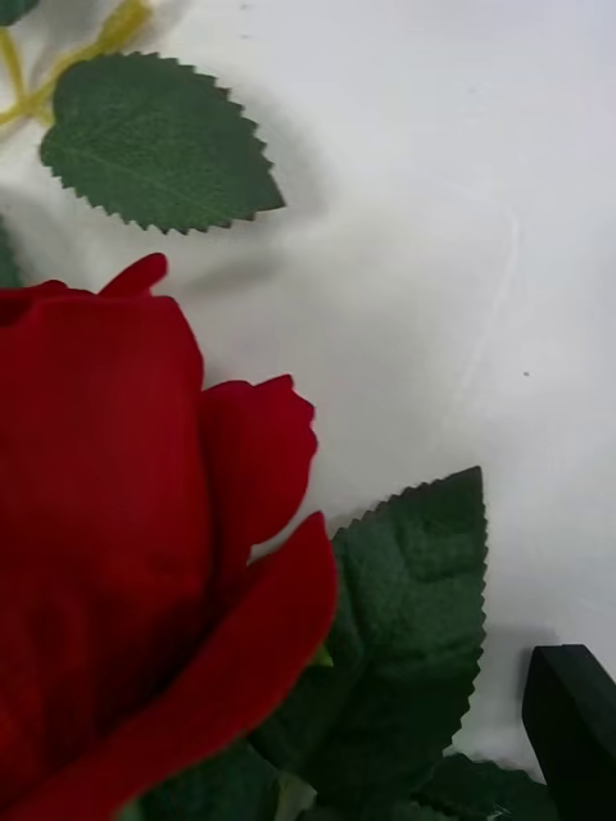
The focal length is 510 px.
**Question:** How far should the jaws open to grab the curling leaf located at 146,141? (Unit: inches)
**Answer:** 1.0 in.

**Question:** How far back from the lens is the curling leaf located at 146,141? (Unit: inches)
**Answer:** 3.3 in.

